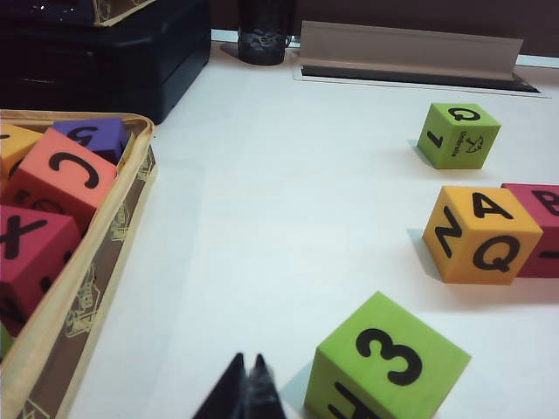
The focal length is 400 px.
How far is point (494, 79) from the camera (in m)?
0.65
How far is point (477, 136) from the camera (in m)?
0.39
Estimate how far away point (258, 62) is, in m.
0.62
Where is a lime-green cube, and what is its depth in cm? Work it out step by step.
Position in the image: (458, 133)
Edges: (458, 167), (459, 104)
Size in pixels = √((459 − 458)² + (167 − 104)²) = 63 px
Real size ≈ 6.6 cm
Depth = focal length × real size ÷ size in pixels = 400 × 6.6 ÷ 63 = 41.9 cm
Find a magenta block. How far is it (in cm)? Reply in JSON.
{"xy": [538, 198], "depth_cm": 28.8}
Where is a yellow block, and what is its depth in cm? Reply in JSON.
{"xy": [480, 235], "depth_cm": 25.6}
